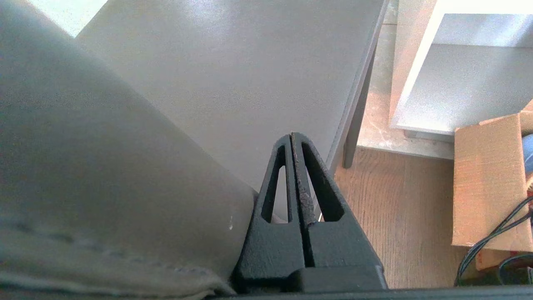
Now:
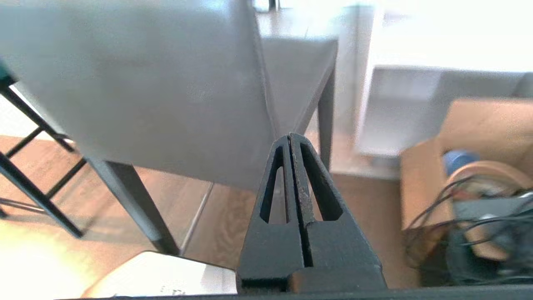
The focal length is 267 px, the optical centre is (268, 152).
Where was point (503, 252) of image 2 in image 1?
out of view
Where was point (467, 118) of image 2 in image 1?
out of view
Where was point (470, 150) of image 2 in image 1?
out of view
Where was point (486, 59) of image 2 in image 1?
out of view
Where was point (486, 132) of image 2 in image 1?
out of view
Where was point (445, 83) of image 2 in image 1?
out of view
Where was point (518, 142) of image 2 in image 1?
out of view
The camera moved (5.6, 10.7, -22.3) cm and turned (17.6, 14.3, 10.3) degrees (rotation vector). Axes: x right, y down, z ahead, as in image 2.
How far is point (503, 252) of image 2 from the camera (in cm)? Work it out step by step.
Match in image 1: out of view, so can't triangulate
Depth ≈ 48.4 cm
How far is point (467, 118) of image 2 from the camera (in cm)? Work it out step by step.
Match in image 1: out of view, so can't triangulate
Depth ≈ 70.1 cm
